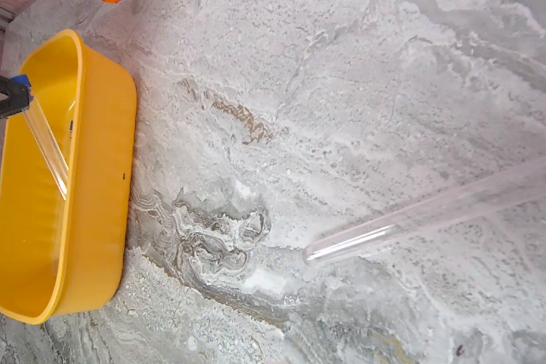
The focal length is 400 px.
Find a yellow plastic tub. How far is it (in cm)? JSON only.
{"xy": [31, 282], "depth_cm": 43.0}
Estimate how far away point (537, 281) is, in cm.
17.1
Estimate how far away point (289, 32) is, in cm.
27.4
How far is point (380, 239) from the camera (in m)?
0.214
